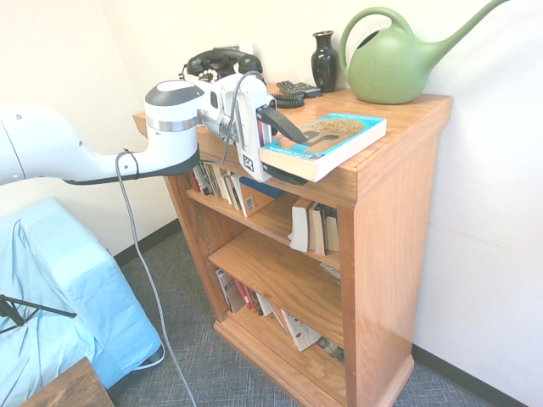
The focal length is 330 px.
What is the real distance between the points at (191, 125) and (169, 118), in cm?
4.6
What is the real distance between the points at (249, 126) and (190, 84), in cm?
15.6
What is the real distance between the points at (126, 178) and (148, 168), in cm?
4.4
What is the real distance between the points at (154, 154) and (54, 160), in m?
0.179
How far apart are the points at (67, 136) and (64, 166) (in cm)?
4.9
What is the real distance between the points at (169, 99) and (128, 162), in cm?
14.0
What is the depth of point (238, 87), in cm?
52.7
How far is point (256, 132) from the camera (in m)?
0.573
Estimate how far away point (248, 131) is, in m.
0.585
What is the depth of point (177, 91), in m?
0.594
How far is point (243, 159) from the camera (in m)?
0.664
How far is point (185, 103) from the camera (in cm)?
60.0
